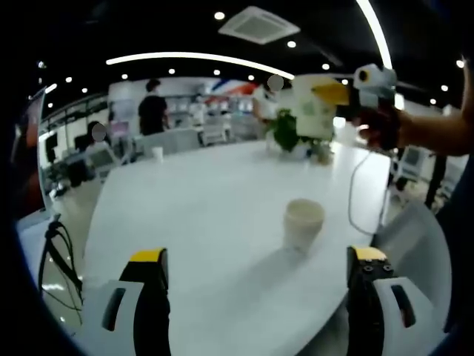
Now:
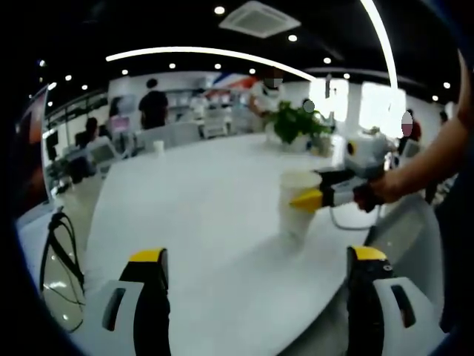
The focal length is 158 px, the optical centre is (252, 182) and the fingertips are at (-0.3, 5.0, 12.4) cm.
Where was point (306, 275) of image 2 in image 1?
[311, 286]
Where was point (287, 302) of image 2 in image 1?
[292, 313]
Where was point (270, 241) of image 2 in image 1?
[274, 252]
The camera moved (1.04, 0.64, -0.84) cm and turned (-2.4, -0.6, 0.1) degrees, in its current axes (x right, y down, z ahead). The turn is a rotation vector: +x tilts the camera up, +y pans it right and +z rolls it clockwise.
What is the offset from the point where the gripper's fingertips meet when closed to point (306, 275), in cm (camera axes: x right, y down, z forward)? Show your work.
Match in image 1: (311, 286)
Lens distortion: too large to triangulate
Depth ~ 24.7 cm
Right of the camera ~ 10.1 cm
Down from the camera ~ 17.3 cm
Offset = (right, down, depth) - fingertips = (10.1, 17.3, 24.7) - (-0.3, 5.0, 12.4) = (10.4, 12.3, 12.3) cm
Between the fingers? no
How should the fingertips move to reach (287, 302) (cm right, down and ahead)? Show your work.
Match in image 1: (292, 313)
Lens distortion: too large to triangulate
Depth ~ 20.0 cm
Right of the camera ~ 5.8 cm
Down from the camera ~ 19.7 cm
Offset = (right, down, depth) - fingertips = (5.8, 19.7, 20.0) - (-0.3, 5.0, 12.4) = (6.1, 14.7, 7.6) cm
Between the fingers? no
